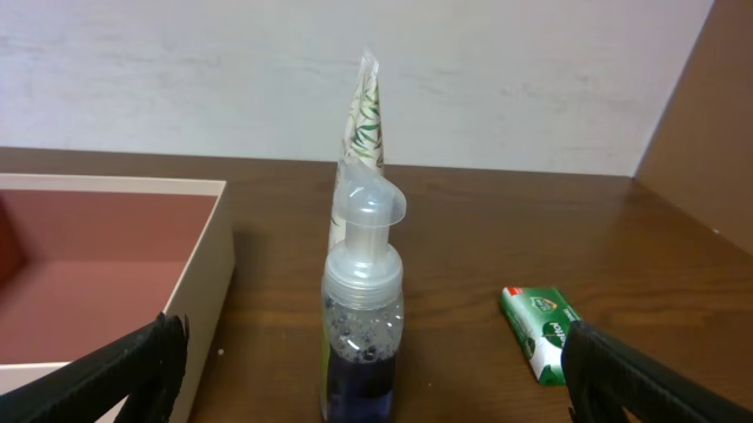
With one ping from a sonar on the camera, would it pick up the echo off the green packet at (539, 313) after the one off the bottle at (361, 282)?

Yes.

Would it be false to say the green packet at (539, 313) is to the right of the bottle at (361, 282) from the camera's view?

No.

If I draw an arrow from the gripper to the green packet at (539, 313), does it point right or left?

Right.

If the camera faces along -z, as in OpenGL, which would have the larger z coordinate, the green packet at (539, 313) or the bottle at (361, 282)?

The bottle.

